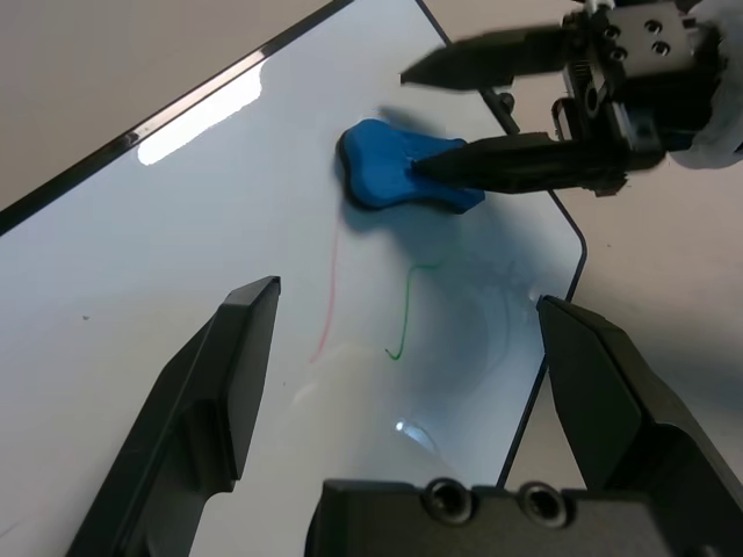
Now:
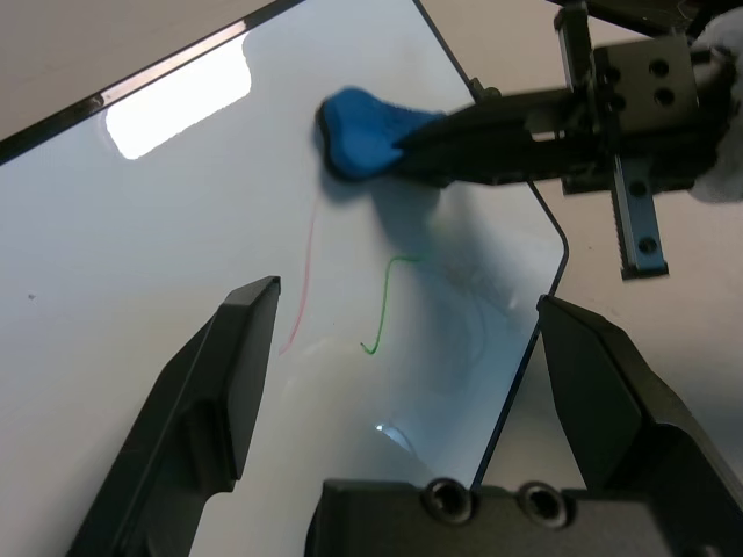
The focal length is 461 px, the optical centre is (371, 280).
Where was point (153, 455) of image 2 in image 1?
on the gripper
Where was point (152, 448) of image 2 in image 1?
on the gripper
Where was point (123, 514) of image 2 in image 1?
on the gripper
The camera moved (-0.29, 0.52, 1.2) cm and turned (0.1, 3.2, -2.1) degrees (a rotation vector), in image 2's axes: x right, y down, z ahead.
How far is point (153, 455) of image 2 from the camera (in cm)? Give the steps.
In image 1: it moves with the camera, so can't triangulate
Estimated depth ≈ 6.6 cm
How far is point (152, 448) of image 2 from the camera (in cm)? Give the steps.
In image 1: it moves with the camera, so can't triangulate
Estimated depth ≈ 6.7 cm
